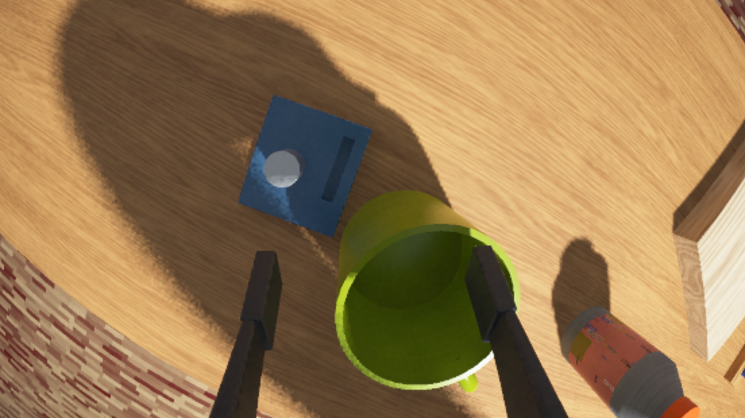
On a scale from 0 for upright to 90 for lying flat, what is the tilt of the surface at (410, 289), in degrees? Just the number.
90

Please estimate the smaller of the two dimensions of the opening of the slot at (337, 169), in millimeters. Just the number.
7

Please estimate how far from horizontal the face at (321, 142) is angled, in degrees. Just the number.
0

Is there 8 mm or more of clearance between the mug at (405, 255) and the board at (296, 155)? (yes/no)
No.

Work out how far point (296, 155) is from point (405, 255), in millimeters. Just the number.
94

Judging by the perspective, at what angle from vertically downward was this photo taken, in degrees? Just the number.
13

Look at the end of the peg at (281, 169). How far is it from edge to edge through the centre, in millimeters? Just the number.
19

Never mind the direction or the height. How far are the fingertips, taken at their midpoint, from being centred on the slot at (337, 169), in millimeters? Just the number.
32

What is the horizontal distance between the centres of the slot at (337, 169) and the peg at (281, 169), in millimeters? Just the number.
29

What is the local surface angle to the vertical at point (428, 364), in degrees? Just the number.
0

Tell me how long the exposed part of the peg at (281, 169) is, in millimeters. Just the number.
25

